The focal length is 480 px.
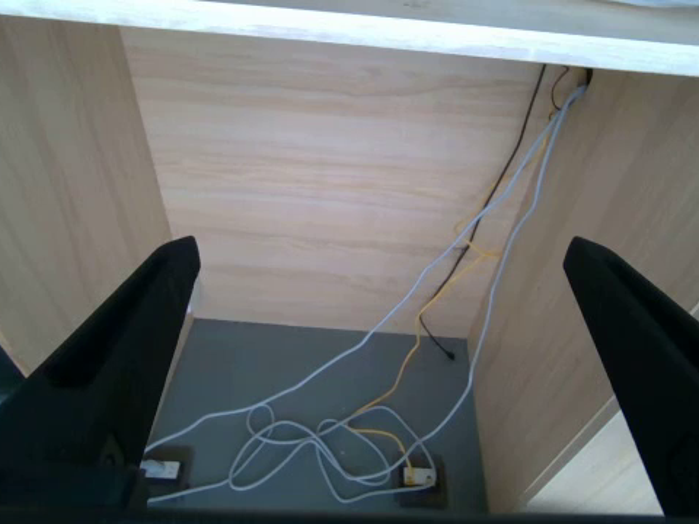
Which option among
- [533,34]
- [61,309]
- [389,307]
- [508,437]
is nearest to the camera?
[533,34]

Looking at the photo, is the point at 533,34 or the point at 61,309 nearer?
the point at 533,34

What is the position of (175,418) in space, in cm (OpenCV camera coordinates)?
(-41.7, 37.8, 115.4)

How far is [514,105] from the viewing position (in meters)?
0.869

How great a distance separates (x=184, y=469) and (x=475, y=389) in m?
0.717

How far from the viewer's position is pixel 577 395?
2.457 feet

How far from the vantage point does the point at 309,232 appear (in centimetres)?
110.6

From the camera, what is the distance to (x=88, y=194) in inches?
29.81

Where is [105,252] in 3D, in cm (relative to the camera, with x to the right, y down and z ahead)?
(-41.8, -1.5, 83.1)

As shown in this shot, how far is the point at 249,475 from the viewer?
108.2 cm

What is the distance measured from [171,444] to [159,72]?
2.641 ft

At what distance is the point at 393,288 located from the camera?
1223 millimetres

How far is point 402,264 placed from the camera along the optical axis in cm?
116.2

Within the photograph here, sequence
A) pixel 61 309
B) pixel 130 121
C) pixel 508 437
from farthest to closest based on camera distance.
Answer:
pixel 508 437 > pixel 130 121 > pixel 61 309

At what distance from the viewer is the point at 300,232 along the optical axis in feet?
3.634

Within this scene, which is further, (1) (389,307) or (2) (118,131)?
(1) (389,307)

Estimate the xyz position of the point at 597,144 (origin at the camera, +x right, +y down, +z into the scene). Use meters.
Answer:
(0.378, -0.177, 0.740)

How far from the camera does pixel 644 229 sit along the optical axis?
61.8 centimetres

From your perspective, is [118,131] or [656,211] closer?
[656,211]

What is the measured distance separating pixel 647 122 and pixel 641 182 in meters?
0.078

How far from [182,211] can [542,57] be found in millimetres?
938

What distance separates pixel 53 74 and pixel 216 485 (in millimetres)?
861

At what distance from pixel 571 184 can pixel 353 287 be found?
1.920ft
